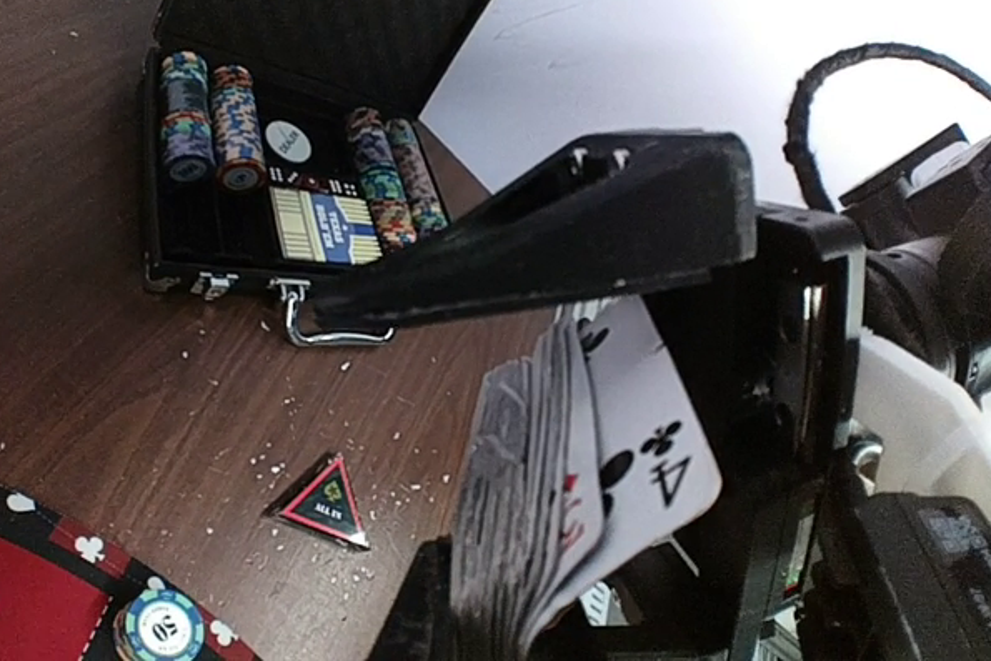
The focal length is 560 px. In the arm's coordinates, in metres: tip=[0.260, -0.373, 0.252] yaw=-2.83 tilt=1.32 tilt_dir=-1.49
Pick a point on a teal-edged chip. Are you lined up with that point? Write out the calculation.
Teal-edged chip: at (162, 623)
Spot straight below the gripper: (183, 623)
Error right in the image ≈ -0.009 m
Error up in the image ≈ -0.003 m
Image right, in the arm's axes = (cos(yaw), sin(yaw)) = (cos(-2.83), sin(-2.83)) = (-0.952, -0.307)
Image up, in the arm's axes = (-sin(yaw), cos(yaw)) = (0.307, -0.952)
Move = error right × image right + error up × image up = -0.009 × (-0.952, -0.307) + (-0.003) × (0.307, -0.952) = (0.008, 0.006) m
Target = tip + move = (0.260, -0.373) + (0.008, 0.006) = (0.268, -0.367) m
Length of the move = √(0.008² + 0.006²) = 0.010 m
Lined up (within 0.02 m)? 0.010 < 0.02, so yes
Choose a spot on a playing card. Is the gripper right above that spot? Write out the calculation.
Playing card: at (637, 420)
Spot straight below the gripper: (183, 623)
Error right in the image ≈ -0.002 m
Error up in the image ≈ 0.013 m
Image right, in the arm's axes = (cos(yaw), sin(yaw)) = (cos(-2.83), sin(-2.83)) = (-0.952, -0.307)
Image up, in the arm's axes = (-sin(yaw), cos(yaw)) = (0.307, -0.952)
Move = error right × image right + error up × image up = -0.002 × (-0.952, -0.307) + 0.013 × (0.307, -0.952) = (0.006, -0.012) m
Target = tip + move = (0.260, -0.373) + (0.006, -0.012) = (0.266, -0.385) m
Length of the move = √(0.006² + (-0.012)²) = 0.013 m
Lined up (within 0.02 m)? 0.013 < 0.02, so yes
